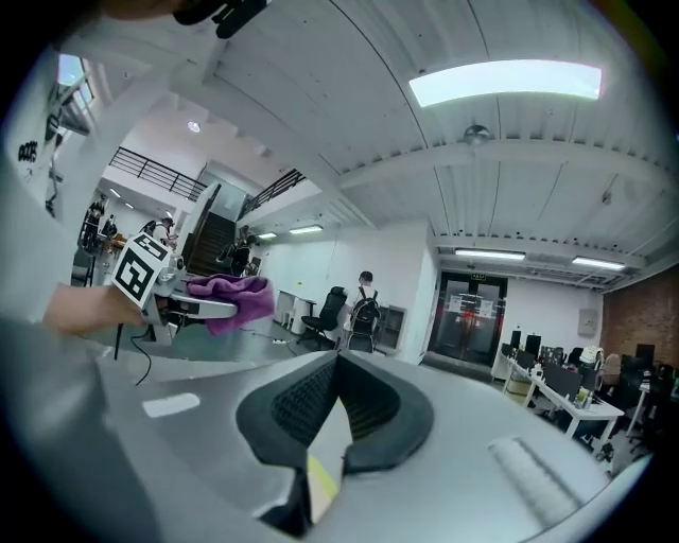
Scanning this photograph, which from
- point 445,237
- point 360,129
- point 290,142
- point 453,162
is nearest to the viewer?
point 453,162

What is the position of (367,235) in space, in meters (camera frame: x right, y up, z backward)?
(0.529, 0.716, -3.072)

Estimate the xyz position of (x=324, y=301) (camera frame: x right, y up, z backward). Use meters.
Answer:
(-0.342, -0.608, -3.279)

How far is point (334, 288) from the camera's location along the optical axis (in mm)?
3135

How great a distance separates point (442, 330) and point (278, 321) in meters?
4.287

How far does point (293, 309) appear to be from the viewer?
11.088 ft

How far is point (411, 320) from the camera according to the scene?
85.34 inches

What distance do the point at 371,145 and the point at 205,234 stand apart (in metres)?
5.174

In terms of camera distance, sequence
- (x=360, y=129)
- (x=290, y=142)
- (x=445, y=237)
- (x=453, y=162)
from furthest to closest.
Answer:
(x=445, y=237), (x=290, y=142), (x=360, y=129), (x=453, y=162)

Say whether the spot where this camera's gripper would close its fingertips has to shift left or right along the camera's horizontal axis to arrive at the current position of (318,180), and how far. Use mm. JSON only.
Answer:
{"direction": "left", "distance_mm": 282}

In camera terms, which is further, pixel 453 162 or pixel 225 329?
pixel 453 162

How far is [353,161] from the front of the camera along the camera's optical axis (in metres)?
1.753

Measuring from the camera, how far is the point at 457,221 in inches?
87.24

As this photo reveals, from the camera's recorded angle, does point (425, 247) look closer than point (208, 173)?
Yes

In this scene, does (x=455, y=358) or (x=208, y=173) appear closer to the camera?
(x=455, y=358)

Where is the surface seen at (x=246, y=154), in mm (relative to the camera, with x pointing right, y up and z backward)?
(-4105, 5175, -5483)

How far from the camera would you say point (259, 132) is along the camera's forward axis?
4.107ft

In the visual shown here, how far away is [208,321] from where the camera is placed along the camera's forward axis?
0.662 feet

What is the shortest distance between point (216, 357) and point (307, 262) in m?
2.951

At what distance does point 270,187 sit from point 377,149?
13.672 feet

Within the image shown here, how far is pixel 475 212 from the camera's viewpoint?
72.90 inches

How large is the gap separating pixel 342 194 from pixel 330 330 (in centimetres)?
223.6

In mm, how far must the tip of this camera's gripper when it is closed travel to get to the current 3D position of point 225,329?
216

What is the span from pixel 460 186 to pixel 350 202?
4.972 ft

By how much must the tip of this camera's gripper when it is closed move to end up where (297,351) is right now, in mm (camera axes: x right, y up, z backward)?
(-644, -1147, -2138)

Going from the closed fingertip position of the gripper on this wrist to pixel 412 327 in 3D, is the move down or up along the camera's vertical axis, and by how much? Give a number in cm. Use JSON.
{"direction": "down", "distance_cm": 77.9}

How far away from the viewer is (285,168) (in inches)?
257.18
